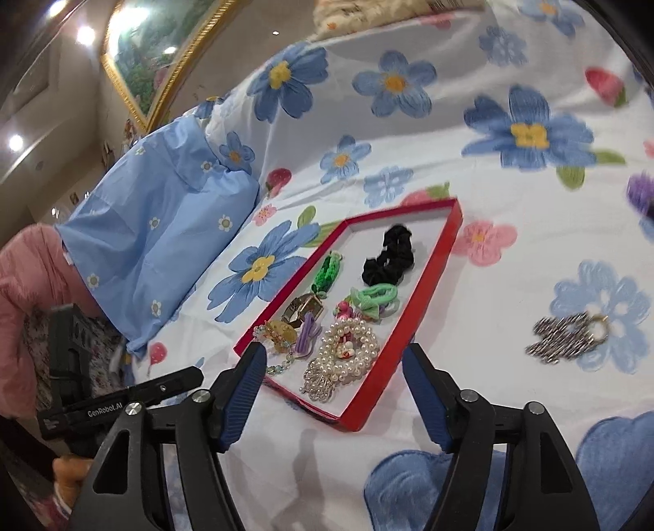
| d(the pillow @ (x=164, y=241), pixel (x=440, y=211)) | 72.3 centimetres. |
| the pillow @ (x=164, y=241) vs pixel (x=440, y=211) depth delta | 32.0 centimetres. |
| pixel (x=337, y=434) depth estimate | 15.2 centimetres. |
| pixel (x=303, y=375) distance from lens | 23.4 centimetres. |
